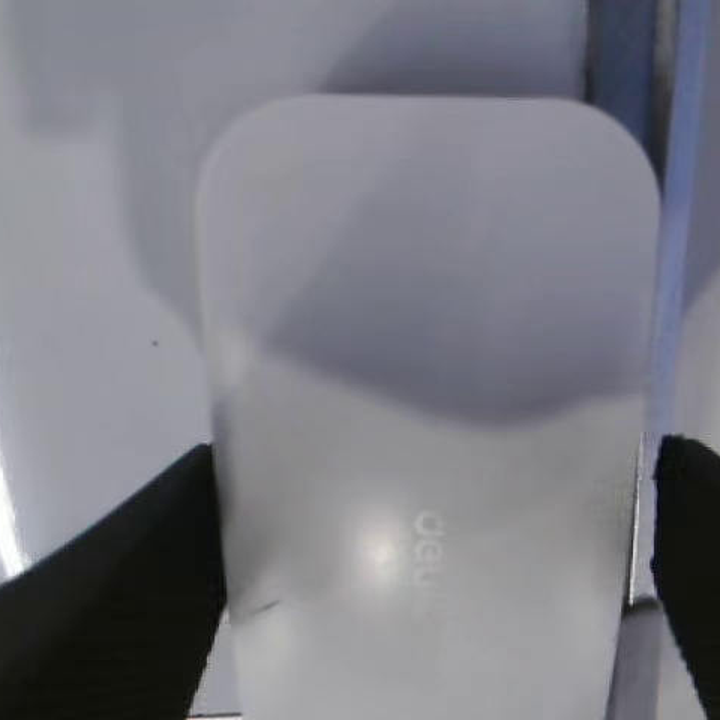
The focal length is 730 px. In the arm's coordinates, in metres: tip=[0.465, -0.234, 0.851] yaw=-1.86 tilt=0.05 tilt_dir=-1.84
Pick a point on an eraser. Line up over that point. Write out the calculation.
Eraser: pixel (425, 405)
Going straight down, the gripper lands at: (443, 487)
Offset right in the image ≈ -0.004 m
Offset up in the image ≈ 0.023 m
Image right, in the arm's axes = (cos(yaw), sin(yaw)) = (cos(-1.86), sin(-1.86)) = (-0.285, -0.958)
Image up, in the arm's axes = (-sin(yaw), cos(yaw)) = (0.958, -0.285)
Move = offset right × image right + offset up × image up = -0.004 × (-0.285, -0.958) + 0.023 × (0.958, -0.285) = (0.023, -0.003) m
New position = tip + move = (0.465, -0.234) + (0.023, -0.003) = (0.488, -0.237) m
Distance to move = √(0.023² + (-0.003)²) = 0.023 m
Lined up already (within 0.02 m)? 0.023 ≥ 0.02, so no
